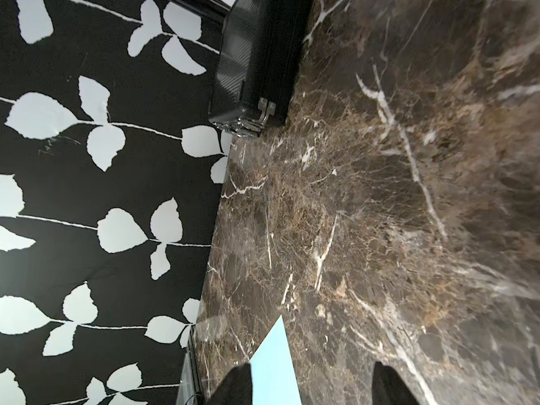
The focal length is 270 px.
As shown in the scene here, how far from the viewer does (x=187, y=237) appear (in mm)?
729

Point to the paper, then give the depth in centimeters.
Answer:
[280,391], 28.0 centimeters

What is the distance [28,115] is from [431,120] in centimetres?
71.1

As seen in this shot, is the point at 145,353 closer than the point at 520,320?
No

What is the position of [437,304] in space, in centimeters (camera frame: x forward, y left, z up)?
(14.0, -9.6, -5.5)

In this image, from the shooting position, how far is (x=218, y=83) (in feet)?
1.812

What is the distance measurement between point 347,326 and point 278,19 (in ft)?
1.130

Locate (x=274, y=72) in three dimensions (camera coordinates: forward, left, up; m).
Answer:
(0.367, -0.009, 0.156)

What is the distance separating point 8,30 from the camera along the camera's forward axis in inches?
22.47

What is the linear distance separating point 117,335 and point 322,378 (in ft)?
2.192

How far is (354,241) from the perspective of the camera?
8.43 inches

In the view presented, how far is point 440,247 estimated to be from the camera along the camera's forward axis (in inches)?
5.68

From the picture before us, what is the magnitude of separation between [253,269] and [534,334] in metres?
0.341

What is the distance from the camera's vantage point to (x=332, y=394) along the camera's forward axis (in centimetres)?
20.7

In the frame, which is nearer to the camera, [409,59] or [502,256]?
[502,256]

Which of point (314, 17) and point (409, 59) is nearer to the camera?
point (409, 59)

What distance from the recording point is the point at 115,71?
62.8 centimetres

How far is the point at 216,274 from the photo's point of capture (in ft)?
1.971
